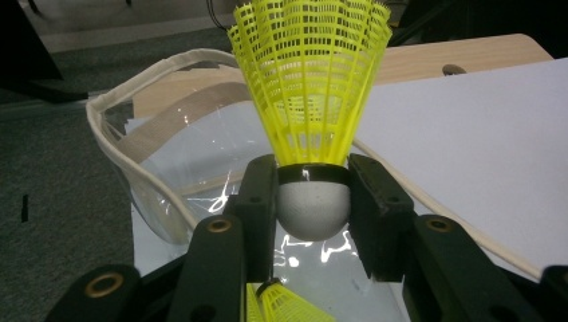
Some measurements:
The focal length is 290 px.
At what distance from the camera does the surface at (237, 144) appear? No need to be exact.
375 millimetres

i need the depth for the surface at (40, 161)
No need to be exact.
1069 millimetres

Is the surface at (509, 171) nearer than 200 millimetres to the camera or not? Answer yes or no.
no

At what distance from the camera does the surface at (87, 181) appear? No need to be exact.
1050 millimetres

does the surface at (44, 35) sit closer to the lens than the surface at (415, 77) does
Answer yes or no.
no

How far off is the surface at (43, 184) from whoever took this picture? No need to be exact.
1030 millimetres

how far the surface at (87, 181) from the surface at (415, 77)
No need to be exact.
1113 millimetres

